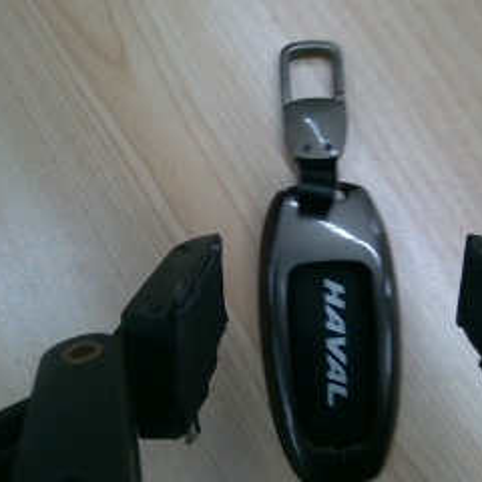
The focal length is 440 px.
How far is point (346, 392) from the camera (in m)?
0.130
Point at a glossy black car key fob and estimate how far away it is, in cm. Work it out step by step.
Position in the image: (330, 330)
Edge pixels: (262, 261), (390, 261)
Apparent size = 390 - 262 = 128 px
Real size ≈ 3.8 cm
Depth = focal length · real size / apparent size = 440 · 3.8 / 128 = 13.1 cm
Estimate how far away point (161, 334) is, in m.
0.067
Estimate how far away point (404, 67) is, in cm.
15.3
